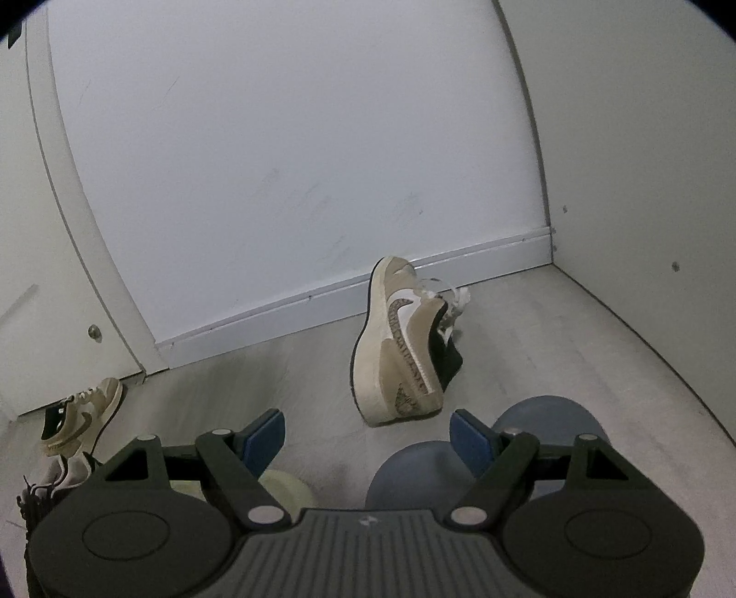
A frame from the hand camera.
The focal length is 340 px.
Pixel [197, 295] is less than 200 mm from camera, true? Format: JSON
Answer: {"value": false}
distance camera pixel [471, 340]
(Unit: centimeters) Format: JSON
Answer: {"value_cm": 40.1}
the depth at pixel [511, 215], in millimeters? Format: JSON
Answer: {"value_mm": 466}
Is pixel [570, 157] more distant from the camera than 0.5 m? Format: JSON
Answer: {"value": false}
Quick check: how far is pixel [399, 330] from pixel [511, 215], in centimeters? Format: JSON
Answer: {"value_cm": 30.1}
